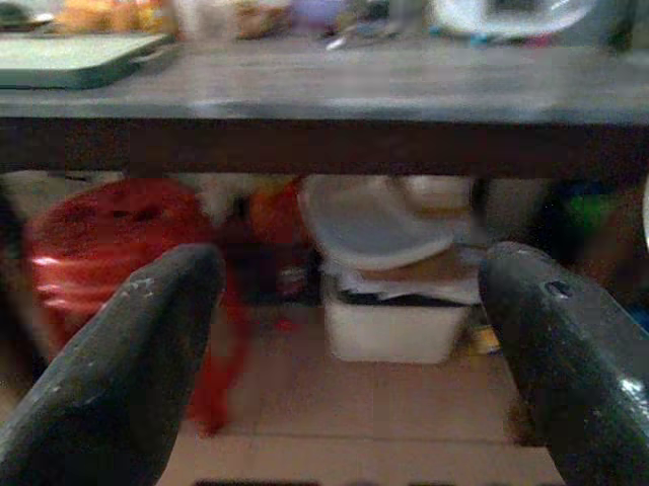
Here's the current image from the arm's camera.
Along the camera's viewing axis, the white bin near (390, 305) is 33.6 inches out.
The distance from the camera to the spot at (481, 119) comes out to 16.8 inches.
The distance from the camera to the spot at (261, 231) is 41.3 inches.
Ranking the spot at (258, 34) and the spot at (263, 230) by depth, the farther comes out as the spot at (263, 230).
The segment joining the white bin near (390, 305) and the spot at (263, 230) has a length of 15.2 inches.
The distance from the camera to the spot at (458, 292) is 33.9 inches.
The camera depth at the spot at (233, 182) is 40.8 inches.
